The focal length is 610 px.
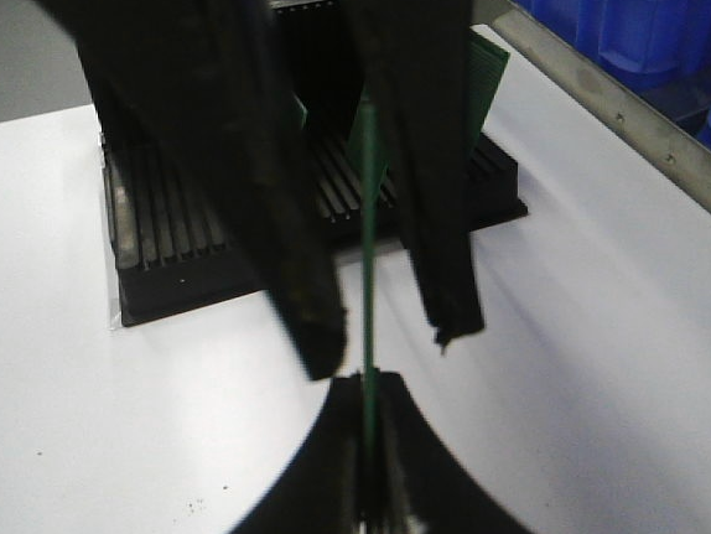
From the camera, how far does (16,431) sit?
12.28 inches

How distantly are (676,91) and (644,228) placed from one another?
0.118 meters

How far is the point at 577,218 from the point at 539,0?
0.230 m

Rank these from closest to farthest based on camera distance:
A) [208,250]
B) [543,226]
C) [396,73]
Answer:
[396,73]
[208,250]
[543,226]

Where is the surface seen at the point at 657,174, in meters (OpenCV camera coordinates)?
(0.218, -0.067, 0.442)

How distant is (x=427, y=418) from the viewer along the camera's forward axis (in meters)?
0.312

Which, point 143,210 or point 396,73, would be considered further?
point 143,210

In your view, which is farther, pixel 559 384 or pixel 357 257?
pixel 357 257

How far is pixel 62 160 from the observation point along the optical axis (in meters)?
0.470

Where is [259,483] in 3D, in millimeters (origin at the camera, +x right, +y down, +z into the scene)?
(-45, 102, 291)

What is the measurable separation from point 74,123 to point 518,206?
361 mm

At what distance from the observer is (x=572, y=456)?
0.297 metres

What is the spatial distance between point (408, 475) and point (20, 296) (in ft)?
1.186

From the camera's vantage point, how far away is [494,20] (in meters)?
0.590

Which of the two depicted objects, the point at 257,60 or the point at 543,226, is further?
the point at 543,226

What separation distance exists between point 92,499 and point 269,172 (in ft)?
0.863

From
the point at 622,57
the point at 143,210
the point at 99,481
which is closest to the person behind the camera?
the point at 99,481

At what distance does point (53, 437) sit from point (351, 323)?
0.163 metres

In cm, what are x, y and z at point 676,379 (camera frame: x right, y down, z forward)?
(16.9, 5.9, 32.5)

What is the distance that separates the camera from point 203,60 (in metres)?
0.075

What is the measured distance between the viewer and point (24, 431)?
0.312 m

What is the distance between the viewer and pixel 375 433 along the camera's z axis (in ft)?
0.308

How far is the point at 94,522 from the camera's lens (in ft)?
0.919
